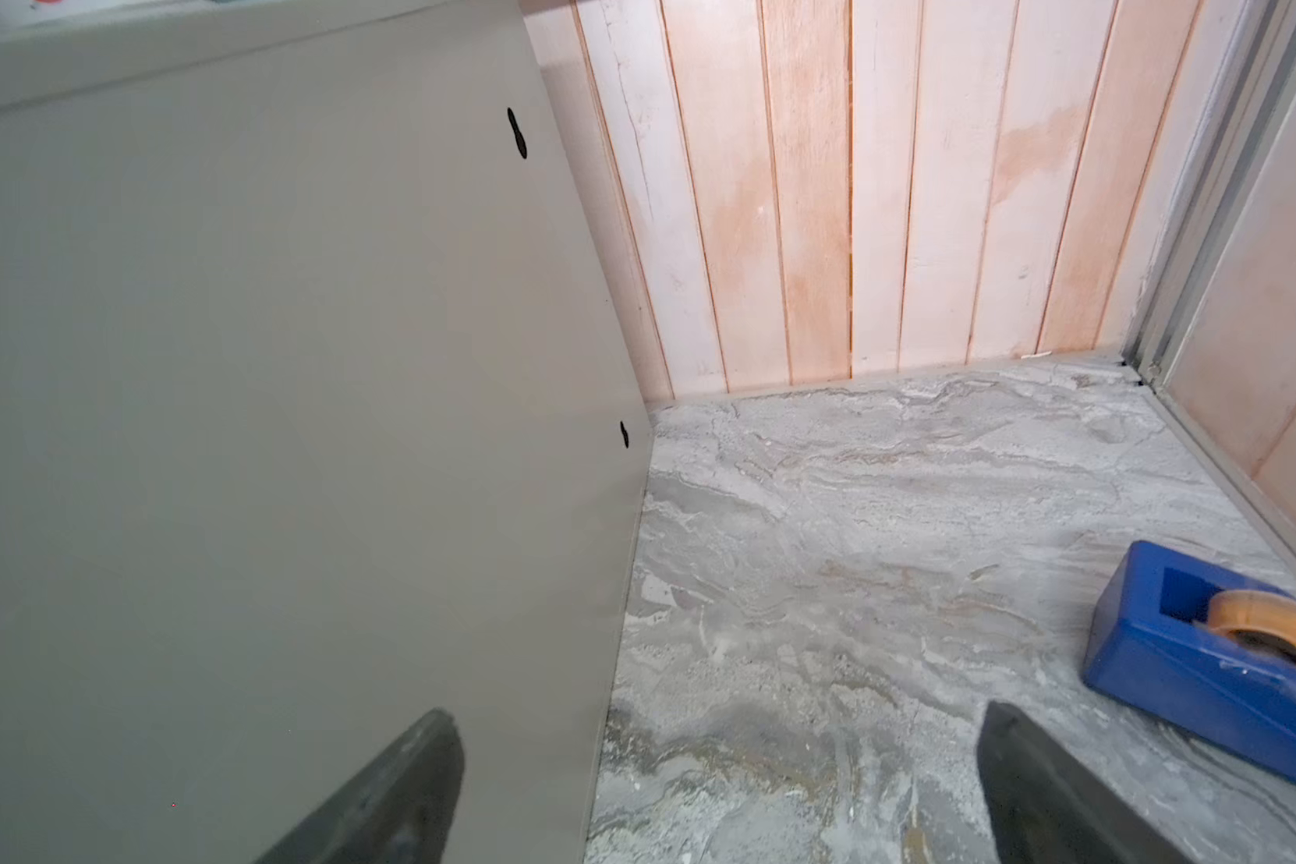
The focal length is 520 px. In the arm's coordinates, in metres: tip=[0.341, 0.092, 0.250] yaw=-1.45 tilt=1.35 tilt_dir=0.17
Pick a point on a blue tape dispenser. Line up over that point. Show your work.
Blue tape dispenser: pixel (1294, 711)
Where the gripper would land: below the picture
Gap right in the picture ≈ 0.233 m
Gap up in the picture ≈ 0.065 m
Picture right, in the arm's axes = (cos(yaw), sin(yaw)) = (cos(-1.45), sin(-1.45)) = (0.121, -0.993)
Picture up, in the arm's axes = (-sin(yaw), cos(yaw)) = (0.993, 0.121)
Move = gap right × picture right + gap up × picture up = 0.233 × (0.121, -0.993) + 0.065 × (0.993, 0.121) = (0.093, -0.224) m
Goal = tip + move = (0.341, 0.092) + (0.093, -0.224) = (0.434, -0.132) m
Length of the move = √(0.093² + (-0.224)²) = 0.243 m
Lined up already (within 0.02 m)? 0.243 ≥ 0.02, so no
